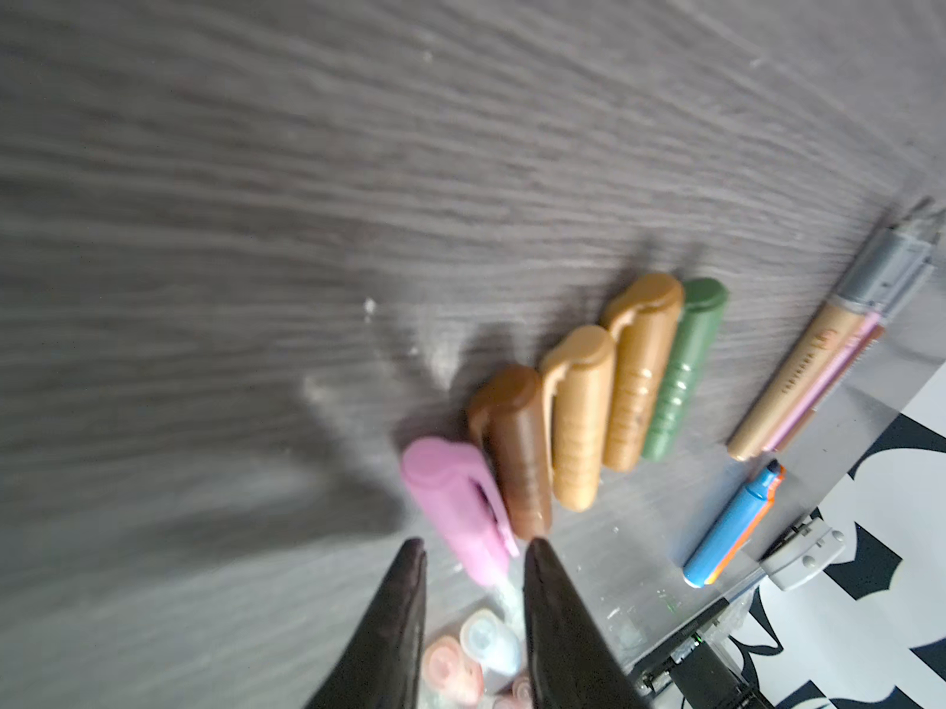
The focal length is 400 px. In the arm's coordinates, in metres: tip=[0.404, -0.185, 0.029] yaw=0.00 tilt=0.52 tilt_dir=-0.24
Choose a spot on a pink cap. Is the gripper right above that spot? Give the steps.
Pink cap: at (448, 478)
Going straight down, the gripper lands at: (463, 556)
Error right in the picture: about -0.002 m
Error up in the picture: about 0.028 m
Picture right, in the arm's axes = (cos(yaw), sin(yaw)) = (cos(0.00), sin(0.00)) = (1.000, 0.000)
Picture up, in the arm's axes = (-sin(yaw), cos(yaw)) = (0.000, 1.000)
Move = error right * picture right + error up * picture up = -0.002 * (1.000, 0.000) + 0.028 * (0.000, 1.000) = (-0.002, 0.028) m
New position = tip + move = (0.404, -0.185) + (-0.002, 0.028) = (0.402, -0.157) m
Distance to move = sqrt((-0.002)^2 + 0.028^2) = 0.028 m
Lined up (within 0.02 m)? 0.028 >= 0.02, so no
